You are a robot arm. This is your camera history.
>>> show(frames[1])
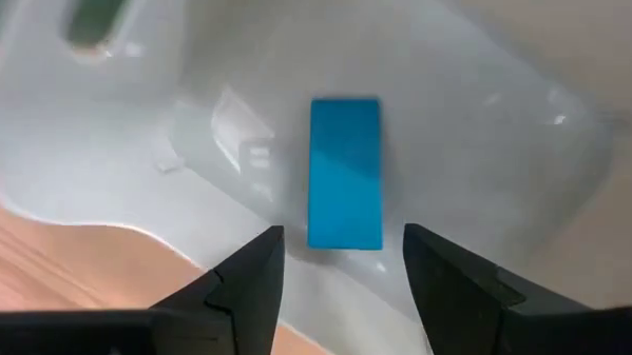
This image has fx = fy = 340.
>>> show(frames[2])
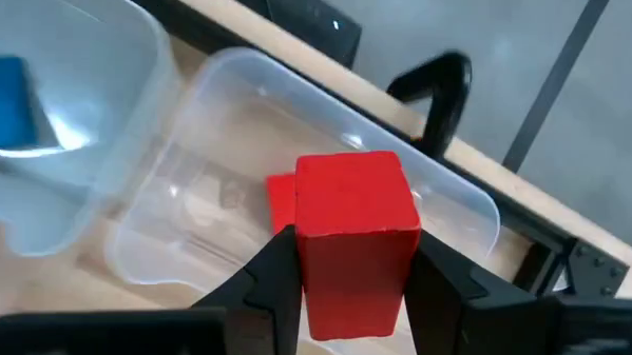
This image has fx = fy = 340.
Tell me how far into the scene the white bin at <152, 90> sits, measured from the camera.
0.248 metres.

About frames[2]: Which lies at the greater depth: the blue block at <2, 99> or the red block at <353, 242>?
The blue block.

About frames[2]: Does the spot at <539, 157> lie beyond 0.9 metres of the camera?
Yes.

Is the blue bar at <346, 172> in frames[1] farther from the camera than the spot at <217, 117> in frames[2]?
No.

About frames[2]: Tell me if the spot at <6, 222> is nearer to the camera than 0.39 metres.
Yes.

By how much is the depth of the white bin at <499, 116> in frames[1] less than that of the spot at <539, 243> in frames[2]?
0.148 metres.

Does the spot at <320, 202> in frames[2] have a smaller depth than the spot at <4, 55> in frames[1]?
Yes.

